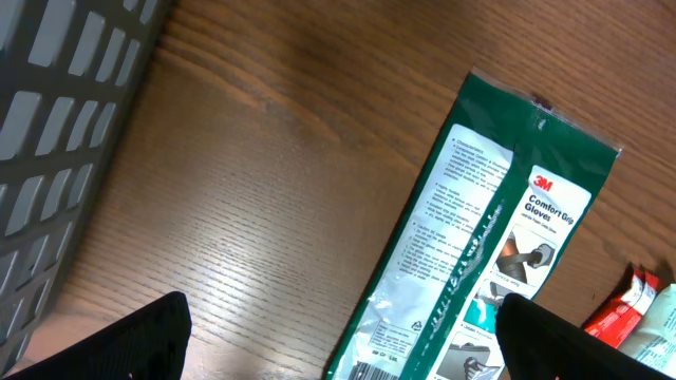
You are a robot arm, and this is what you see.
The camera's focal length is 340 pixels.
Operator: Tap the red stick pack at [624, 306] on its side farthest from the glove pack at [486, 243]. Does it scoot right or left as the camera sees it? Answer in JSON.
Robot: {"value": "left"}
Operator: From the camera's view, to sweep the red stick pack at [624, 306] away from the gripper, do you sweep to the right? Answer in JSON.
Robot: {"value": "yes"}
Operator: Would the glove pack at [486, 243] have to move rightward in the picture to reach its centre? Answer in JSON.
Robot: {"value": "no"}
